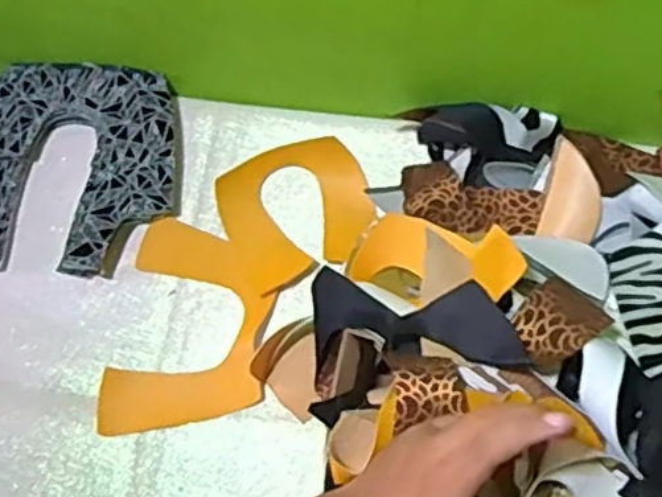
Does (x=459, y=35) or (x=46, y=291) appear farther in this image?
(x=46, y=291)

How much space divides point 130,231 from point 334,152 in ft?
0.598

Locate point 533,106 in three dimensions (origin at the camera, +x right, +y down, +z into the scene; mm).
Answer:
(163, -115, 646)

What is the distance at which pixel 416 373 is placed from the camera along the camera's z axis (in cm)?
47.4

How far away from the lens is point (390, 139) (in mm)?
691

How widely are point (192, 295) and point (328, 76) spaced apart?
215mm

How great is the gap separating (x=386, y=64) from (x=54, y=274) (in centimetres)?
32.0

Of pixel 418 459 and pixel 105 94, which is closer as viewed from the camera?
pixel 418 459

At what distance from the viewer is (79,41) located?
68.3 cm

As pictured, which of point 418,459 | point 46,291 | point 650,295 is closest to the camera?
point 418,459

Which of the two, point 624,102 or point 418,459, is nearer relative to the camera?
point 418,459

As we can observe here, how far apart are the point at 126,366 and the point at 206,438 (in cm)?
8.8

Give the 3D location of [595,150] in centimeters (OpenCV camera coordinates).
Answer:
(21.7, -8.1, 65.9)

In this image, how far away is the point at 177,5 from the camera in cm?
63.6

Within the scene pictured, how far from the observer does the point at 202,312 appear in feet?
2.113

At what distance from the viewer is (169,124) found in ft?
2.249

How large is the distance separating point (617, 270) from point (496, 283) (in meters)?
0.090

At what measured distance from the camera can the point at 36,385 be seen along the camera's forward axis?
2.048ft

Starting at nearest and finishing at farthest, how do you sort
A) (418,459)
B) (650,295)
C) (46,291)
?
1. (418,459)
2. (650,295)
3. (46,291)

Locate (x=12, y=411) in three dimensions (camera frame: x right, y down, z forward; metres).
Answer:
(-0.245, 0.125, 0.616)

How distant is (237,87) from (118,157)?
124 millimetres

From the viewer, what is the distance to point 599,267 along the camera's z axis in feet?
1.811

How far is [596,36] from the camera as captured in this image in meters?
0.560
